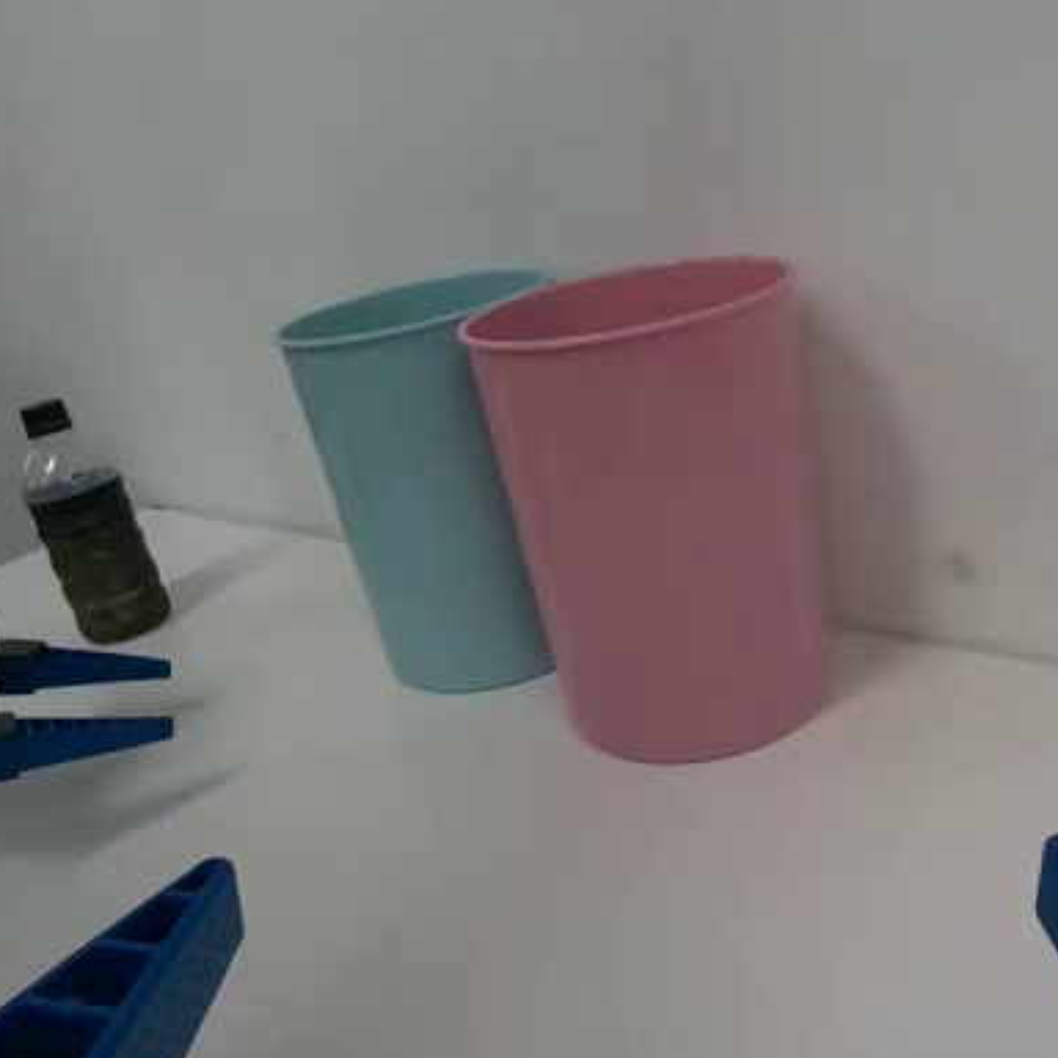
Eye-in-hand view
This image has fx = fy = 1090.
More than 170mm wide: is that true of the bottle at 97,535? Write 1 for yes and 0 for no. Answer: 0
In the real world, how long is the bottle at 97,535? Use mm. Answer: It's 184mm long.
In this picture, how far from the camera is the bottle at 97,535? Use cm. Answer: 79.9cm or so.
